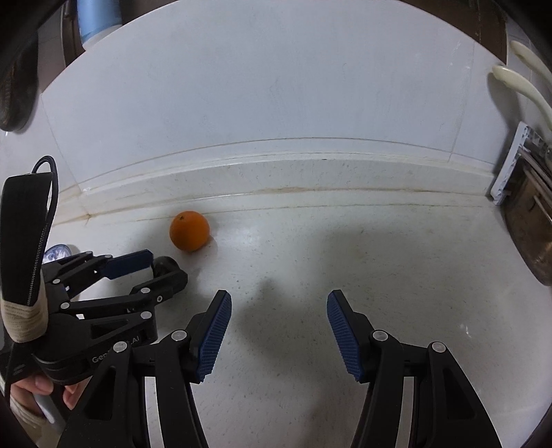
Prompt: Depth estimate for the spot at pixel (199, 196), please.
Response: 10.0 inches

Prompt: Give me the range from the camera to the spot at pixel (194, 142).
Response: 8.4 inches

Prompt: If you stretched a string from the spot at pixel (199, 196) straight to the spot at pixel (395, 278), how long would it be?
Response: 9.5 inches

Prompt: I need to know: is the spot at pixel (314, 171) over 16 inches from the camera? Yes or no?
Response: No

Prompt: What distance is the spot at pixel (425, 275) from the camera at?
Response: 6.6 inches

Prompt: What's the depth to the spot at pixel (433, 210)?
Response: 8.8 inches

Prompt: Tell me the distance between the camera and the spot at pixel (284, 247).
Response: 7.9 inches

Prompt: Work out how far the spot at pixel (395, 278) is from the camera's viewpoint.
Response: 6.7 inches

